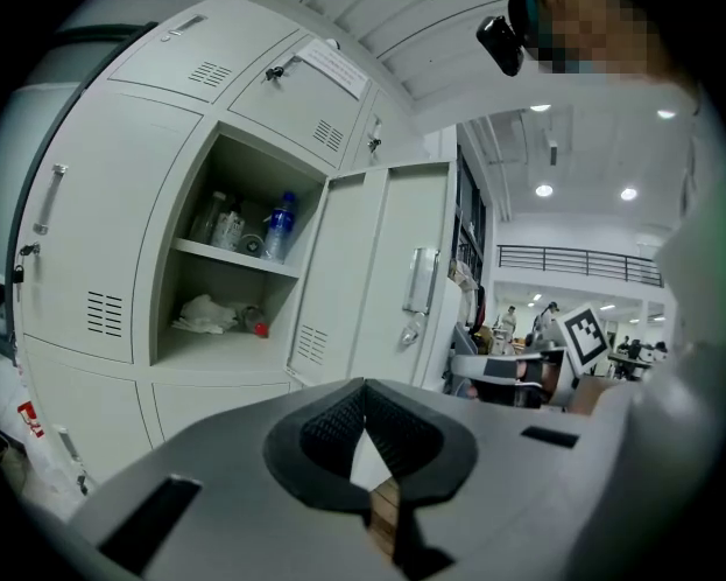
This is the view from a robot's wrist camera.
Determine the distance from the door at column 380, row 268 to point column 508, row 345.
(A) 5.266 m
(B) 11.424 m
(A) 5.266 m
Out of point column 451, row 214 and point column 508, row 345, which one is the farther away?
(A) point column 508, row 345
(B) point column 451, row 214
(A) point column 508, row 345
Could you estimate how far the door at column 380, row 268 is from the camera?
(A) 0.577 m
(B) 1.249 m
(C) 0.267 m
(C) 0.267 m
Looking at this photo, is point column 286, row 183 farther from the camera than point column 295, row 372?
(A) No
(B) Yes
(B) Yes
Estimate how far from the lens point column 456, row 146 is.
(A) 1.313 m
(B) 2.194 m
(B) 2.194 m
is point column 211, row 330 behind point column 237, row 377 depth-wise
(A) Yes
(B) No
(A) Yes
